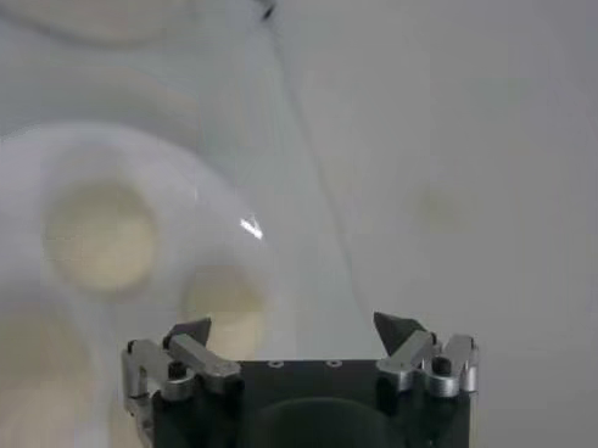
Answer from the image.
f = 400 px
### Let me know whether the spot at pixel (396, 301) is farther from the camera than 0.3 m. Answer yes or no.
yes

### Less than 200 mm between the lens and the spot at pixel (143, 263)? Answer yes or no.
no

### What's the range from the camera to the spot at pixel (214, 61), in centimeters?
The depth is 49.4 cm.

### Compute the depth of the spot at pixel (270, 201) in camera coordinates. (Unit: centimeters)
Roughly 49.0 cm.

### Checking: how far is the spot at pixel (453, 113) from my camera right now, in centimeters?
About 50.4 cm.

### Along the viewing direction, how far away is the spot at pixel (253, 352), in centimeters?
Close to 37.9 cm.

